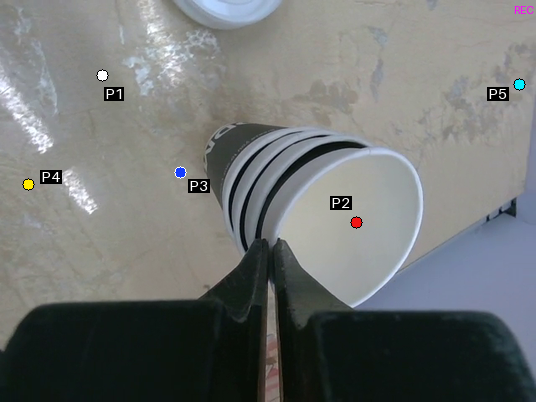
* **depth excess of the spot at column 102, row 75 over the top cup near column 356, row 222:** 60mm
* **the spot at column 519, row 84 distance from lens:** 436mm
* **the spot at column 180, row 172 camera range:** 301mm
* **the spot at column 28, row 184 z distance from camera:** 256mm
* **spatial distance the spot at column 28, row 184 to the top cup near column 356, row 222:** 251mm
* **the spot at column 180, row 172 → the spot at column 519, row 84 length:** 455mm
